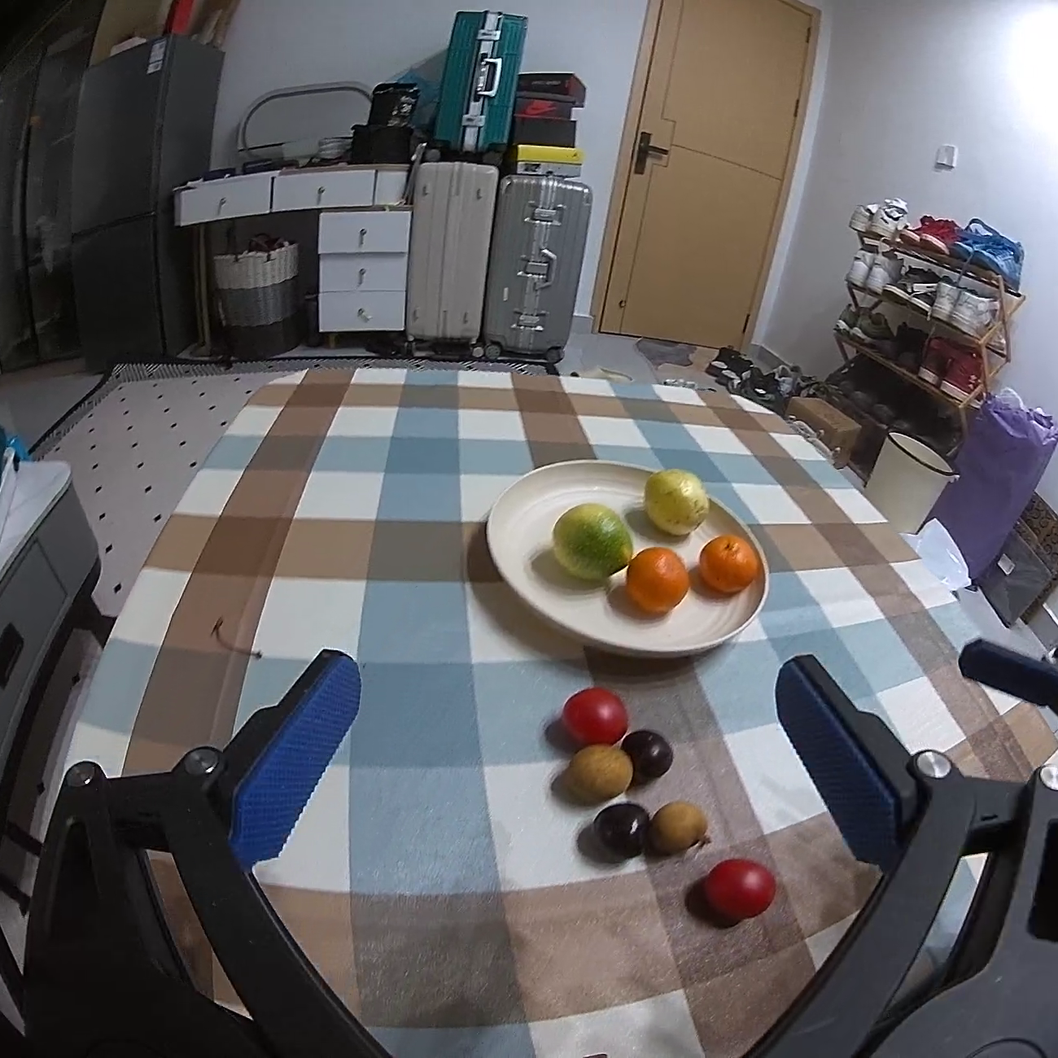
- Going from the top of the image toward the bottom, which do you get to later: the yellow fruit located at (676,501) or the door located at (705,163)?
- the yellow fruit
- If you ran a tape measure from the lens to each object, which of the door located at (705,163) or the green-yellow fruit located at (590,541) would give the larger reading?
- the door
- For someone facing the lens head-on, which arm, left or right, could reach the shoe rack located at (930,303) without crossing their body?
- left
